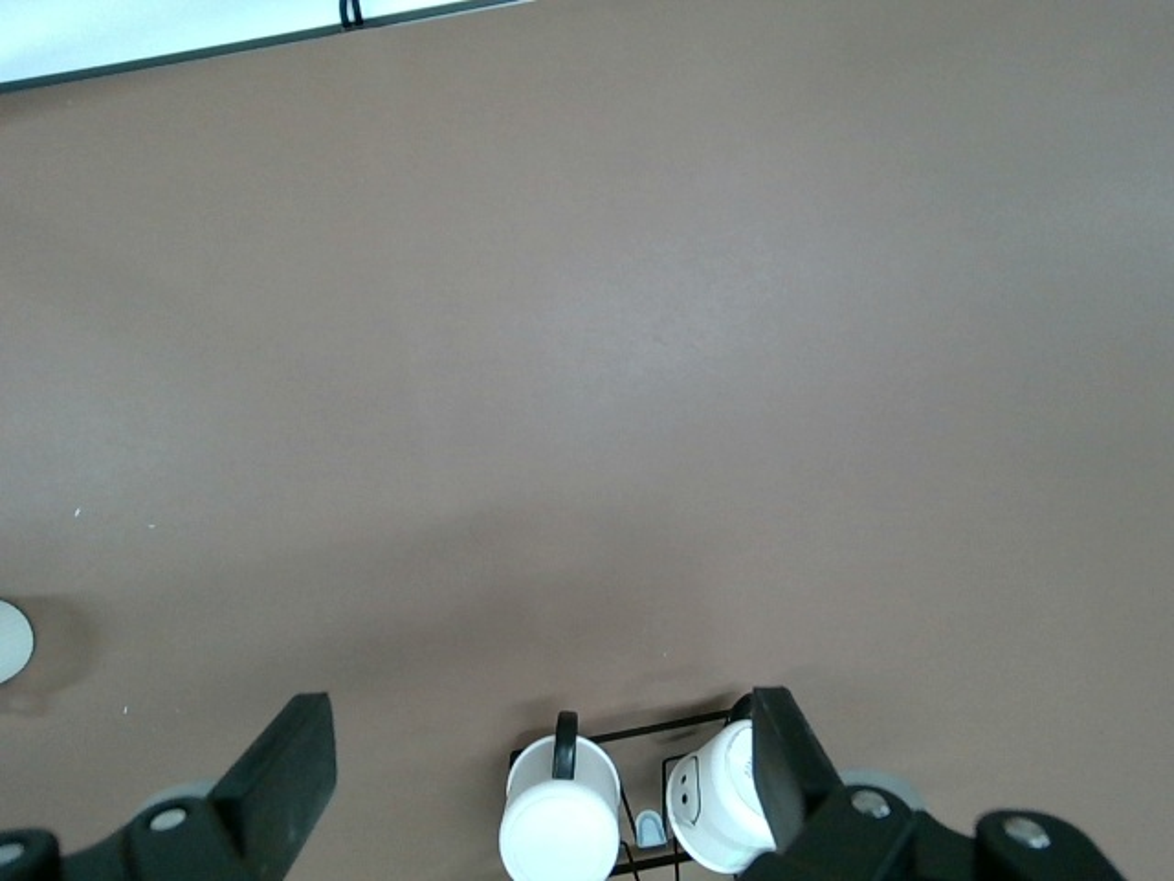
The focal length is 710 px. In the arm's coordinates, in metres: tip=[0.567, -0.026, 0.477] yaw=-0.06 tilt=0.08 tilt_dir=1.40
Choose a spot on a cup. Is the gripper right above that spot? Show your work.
Cup: pixel (560, 821)
Going straight down, the gripper lands at: (570, 491)
Error right in the picture ≈ -0.010 m
Error up in the picture ≈ -0.225 m
Picture right, in the arm's axes = (cos(yaw), sin(yaw)) = (cos(-0.06), sin(-0.06)) = (0.998, -0.060)
Picture up, in the arm's axes = (-sin(yaw), cos(yaw)) = (0.060, 0.998)
Move = error right × picture right + error up × picture up = -0.010 × (0.998, -0.060) + (-0.225) × (0.060, 0.998) = (-0.023, -0.224) m
Goal = tip + move = (0.567, -0.026) + (-0.023, -0.224) = (0.544, -0.250) m
Distance to move = √((-0.023)² + (-0.224)²) = 0.225 m
Lined up (within 0.02 m)? 0.225 ≥ 0.02, so no
